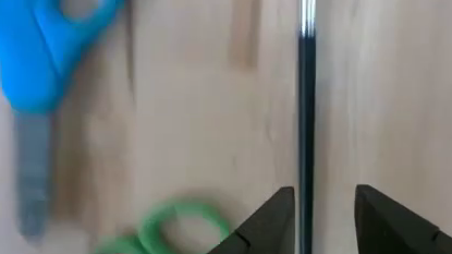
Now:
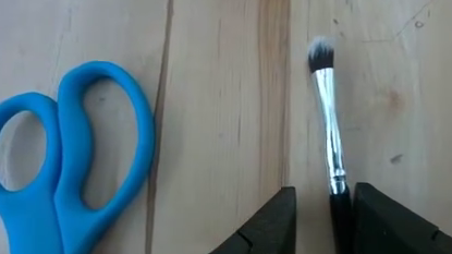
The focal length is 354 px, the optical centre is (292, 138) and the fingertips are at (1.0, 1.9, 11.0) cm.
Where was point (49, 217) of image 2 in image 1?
[31, 26]
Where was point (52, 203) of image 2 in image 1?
[32, 13]
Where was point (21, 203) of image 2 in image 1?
out of view
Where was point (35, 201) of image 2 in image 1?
[11, 8]
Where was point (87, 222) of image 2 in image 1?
[71, 35]
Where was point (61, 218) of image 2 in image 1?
[44, 28]
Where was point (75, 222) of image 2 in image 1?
[59, 34]
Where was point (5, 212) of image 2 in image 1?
out of view
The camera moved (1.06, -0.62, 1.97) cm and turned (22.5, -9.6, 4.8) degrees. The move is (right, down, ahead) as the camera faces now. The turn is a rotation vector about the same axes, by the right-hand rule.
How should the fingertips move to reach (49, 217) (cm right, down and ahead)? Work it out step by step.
Match in image 1: (31, 26)
Lens distortion: small
Corrected for the turn = (31, 26) rotated by (-22.5, 9.6, -4.8) degrees = (118, 190)
Parallax in x = 118 − 49 = 69 px
Pixels from centre = 118 − 292 = -174 px
Depth = (focal length × move right − pixels from centre × move ahead) / parallax = (354 × 1.06 − (-174) × 1.97) / 69 = (375.24 − (-342.78)) / 69 = 718.02 / 69 = 10.4 cm
Right of the camera = (x − centre x) × depth / focal length = (49 − 292) × 10.4 / 354 = -7.1 cm
Down from the camera = (y − centre y) × depth / focal length = (217 − 138) × 10.4 / 354 = 2.3 cm
From the fingertips = (right, down, depth) − fingertips = (-7.1, 2.3, 10.4) − (1.0, 1.9, 11.0) = (-8.1, 0.4, -0.6) cm
Would the fingertips close on that exact spot? no
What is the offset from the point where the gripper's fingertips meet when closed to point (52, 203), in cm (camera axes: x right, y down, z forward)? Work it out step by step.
Match in image 1: (32, 13)
Lens distortion: small
Corrected for the turn = (32, 13) rotated by (-22.5, 9.6, -4.8) degrees = (120, 178)
Parallax in x = 120 − 52 = 68 px
Pixels from centre = 120 − 292 = -172 px
Depth = (focal length × move right − pixels from centre × move ahead) / parallax = (354 × 1.06 − (-172) × 1.97) / 68 = (375.24 − (-338.84)) / 68 = 714.08 / 68 = 10.5 cm
Right of the camera = (x − centre x) × depth / focal length = (52 − 292) × 10.5 / 354 = -7.1 cm
Down from the camera = (y − centre y) × depth / focal length = (203 − 138) × 10.5 / 354 = 1.9 cm
From the fingertips = (right, down, depth) − fingertips = (-7.1, 1.9, 10.5) − (1.0, 1.9, 11.0) = (-8.1, 0.0, -0.5) cm
Would the fingertips close on that exact spot? no
